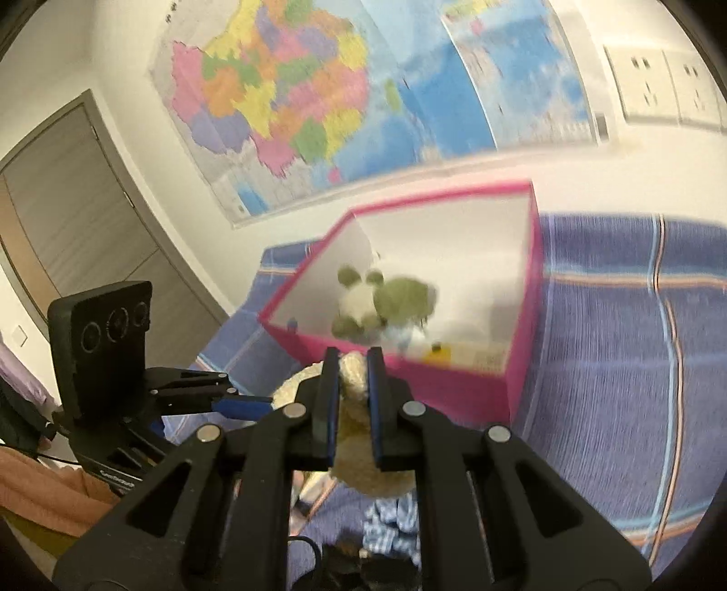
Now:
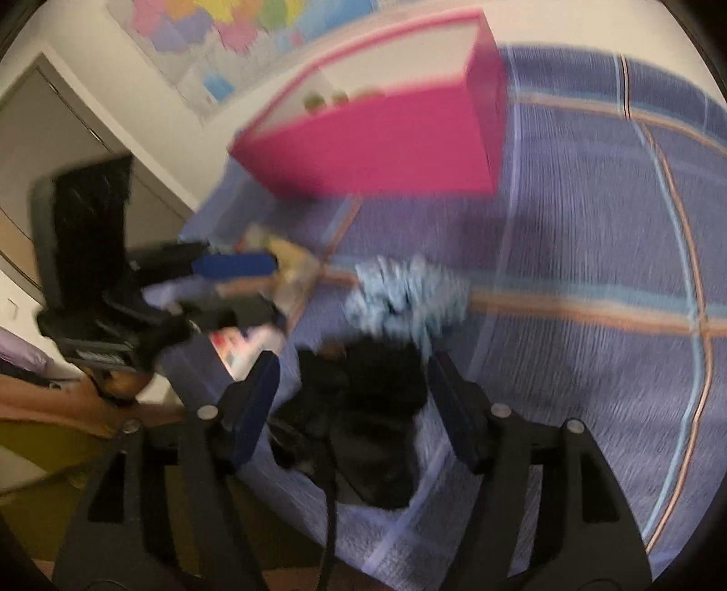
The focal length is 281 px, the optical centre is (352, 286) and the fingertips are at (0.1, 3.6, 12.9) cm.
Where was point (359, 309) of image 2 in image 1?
[373, 532]
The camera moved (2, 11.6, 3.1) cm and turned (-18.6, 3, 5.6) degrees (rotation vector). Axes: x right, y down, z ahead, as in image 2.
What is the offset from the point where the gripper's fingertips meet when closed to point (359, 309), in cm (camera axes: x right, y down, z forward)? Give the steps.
Match in image 1: (373, 532)
Lens distortion: too large to triangulate
Estimated depth ≈ 19.1 cm
Right of the camera = (x − centre x) × depth / focal length = (359 − 352) × 19.1 / 281 = 0.5 cm
Down from the camera = (y − centre y) × depth / focal length = (309 − 286) × 19.1 / 281 = 1.6 cm
From the fingertips = (right, down, depth) − fingertips = (0.5, 1.6, 19.1) − (0.1, 3.6, 12.9) = (0.4, -2.0, 6.2) cm
Would the fingertips close on that exact spot? no
